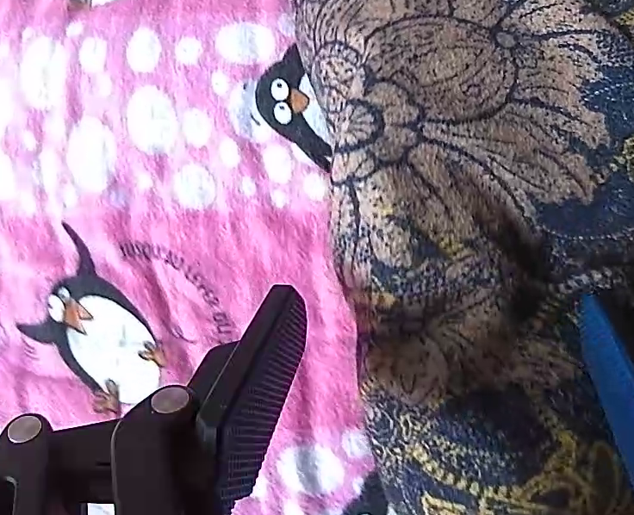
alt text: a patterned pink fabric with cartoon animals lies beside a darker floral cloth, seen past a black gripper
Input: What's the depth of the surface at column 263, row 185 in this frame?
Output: Its depth is about 17.2 cm.
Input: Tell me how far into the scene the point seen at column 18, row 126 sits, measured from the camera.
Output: Looks like 16.4 cm.
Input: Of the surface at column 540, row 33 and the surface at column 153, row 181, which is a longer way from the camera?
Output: The surface at column 153, row 181, I'd say.
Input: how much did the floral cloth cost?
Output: can't tell from the photo
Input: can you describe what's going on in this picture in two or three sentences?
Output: a pink fabric with white spots and cartoon penguins is on the left, and a darker cloth with a big tan flower pattern is on the right. a black gripper part reaches in from the bottom left, and a bit of something blue shows at the right edge. there's also a dark, blurry patch over the floral cloth.
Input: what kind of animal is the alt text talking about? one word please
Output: penguins
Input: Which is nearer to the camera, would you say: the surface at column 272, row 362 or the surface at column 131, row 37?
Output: The surface at column 272, row 362 is closer to the camera.
